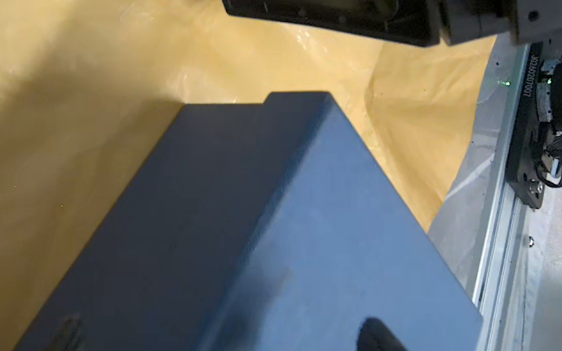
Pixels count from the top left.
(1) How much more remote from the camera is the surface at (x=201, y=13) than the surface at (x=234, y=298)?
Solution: 0.067 metres
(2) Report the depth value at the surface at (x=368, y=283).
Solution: 0.143 metres
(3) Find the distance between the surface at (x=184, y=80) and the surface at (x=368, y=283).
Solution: 0.097 metres
